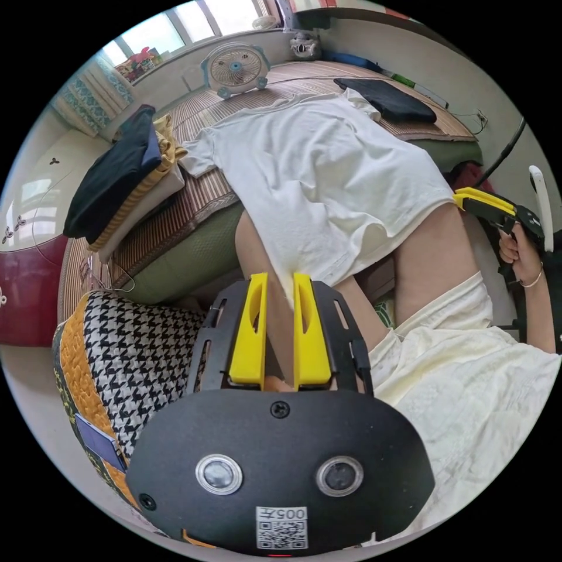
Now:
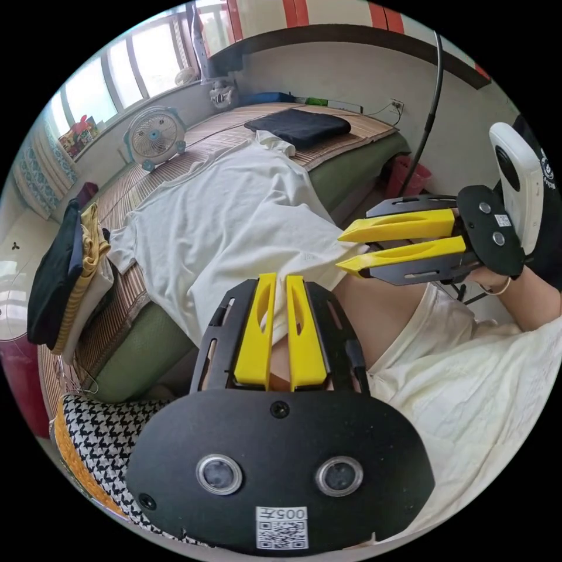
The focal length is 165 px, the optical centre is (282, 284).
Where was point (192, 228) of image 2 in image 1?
[279, 150]
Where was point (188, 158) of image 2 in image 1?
[269, 94]
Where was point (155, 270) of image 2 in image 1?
[235, 179]
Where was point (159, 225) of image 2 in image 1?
[240, 143]
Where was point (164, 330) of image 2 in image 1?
[230, 235]
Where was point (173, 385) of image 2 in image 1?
[204, 299]
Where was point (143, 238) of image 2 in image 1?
[222, 151]
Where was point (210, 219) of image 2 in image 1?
[297, 149]
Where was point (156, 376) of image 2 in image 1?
[201, 281]
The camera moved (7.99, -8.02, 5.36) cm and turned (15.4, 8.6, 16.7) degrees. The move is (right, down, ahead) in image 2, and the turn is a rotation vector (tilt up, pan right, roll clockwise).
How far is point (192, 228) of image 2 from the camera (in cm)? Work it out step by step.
In image 1: (279, 150)
Lens distortion: too large to triangulate
Depth by eye ≈ 39.8 cm
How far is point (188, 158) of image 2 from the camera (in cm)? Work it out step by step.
In image 1: (269, 94)
Lens distortion: too large to triangulate
Depth by eye ≈ 61.2 cm
